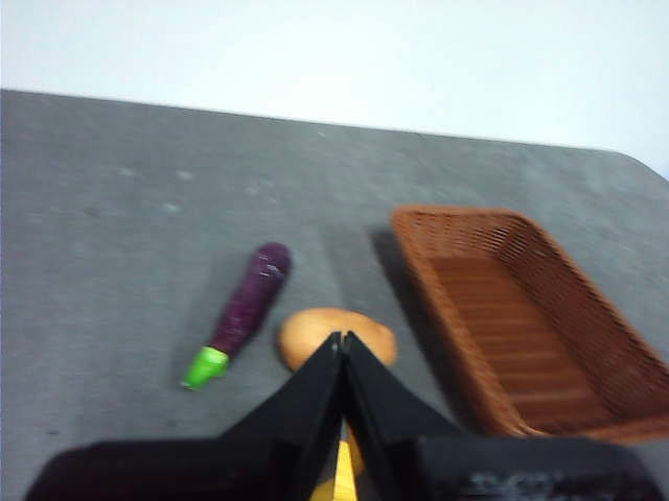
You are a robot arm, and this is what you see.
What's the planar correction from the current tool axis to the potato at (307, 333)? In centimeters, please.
2.7 centimeters to the left; 11.4 centimeters down.

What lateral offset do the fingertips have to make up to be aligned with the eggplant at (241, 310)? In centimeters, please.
8.2 centimeters to the left.

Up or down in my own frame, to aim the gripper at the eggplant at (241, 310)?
Down.

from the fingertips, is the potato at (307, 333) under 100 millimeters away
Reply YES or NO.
NO.

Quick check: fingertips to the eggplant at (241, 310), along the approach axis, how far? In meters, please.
Approx. 0.231 meters.

